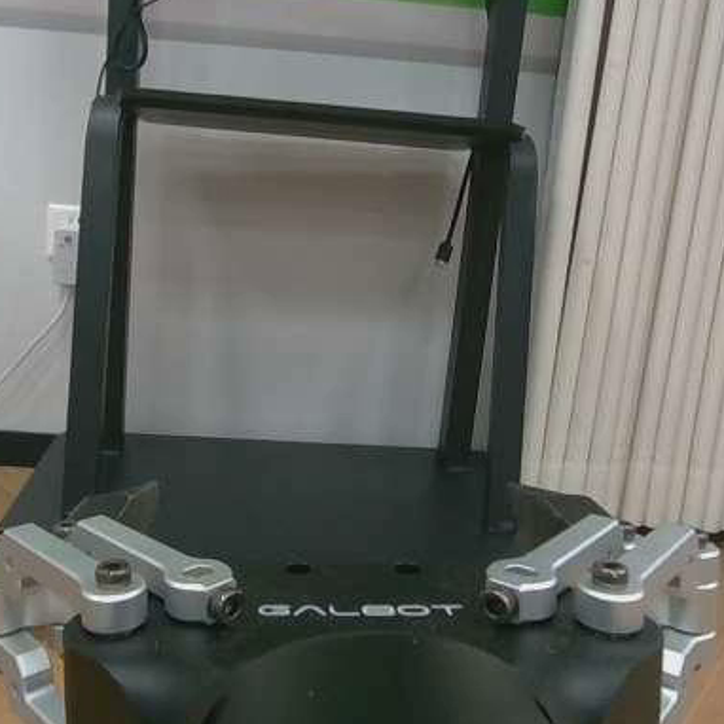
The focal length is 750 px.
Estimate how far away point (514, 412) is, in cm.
92.9
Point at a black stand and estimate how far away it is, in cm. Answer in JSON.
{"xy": [90, 463], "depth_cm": 88.4}
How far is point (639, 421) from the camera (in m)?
1.100
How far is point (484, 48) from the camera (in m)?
1.130
